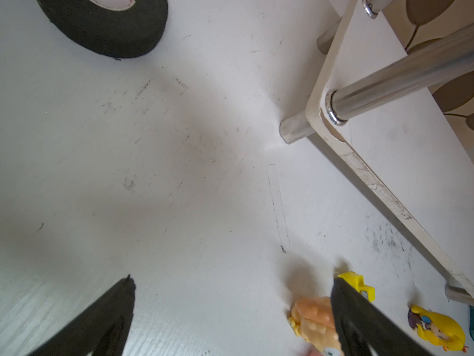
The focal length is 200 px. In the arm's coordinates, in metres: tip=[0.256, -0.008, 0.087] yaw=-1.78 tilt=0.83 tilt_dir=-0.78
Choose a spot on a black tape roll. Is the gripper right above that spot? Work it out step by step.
Black tape roll: at (124, 33)
Going straight down, the gripper lands at: (184, 261)
Gap right in the image ≈ -0.058 m
Gap up in the image ≈ 0.155 m
Image right, in the arm's axes = (cos(yaw), sin(yaw)) = (cos(-1.78), sin(-1.78)) = (-0.208, -0.978)
Image up, in the arm's axes = (-sin(yaw), cos(yaw)) = (0.978, -0.208)
Move = gap right · image right + gap up · image up = -0.058 · (-0.208, -0.978) + 0.155 · (0.978, -0.208) = (0.164, 0.024) m
New position = tip + move = (0.256, -0.008) + (0.164, 0.024) = (0.420, 0.016) m
Distance to move = √(0.164² + 0.024²) = 0.166 m
Lined up (within 0.02 m)? 0.166 ≥ 0.02, so no
